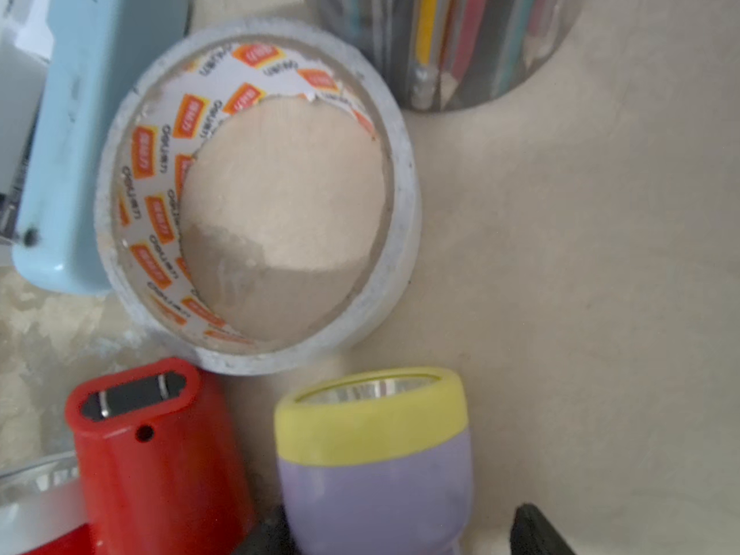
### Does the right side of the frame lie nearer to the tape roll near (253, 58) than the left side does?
No

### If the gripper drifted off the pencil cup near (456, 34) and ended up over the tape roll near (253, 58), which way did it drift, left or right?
Left

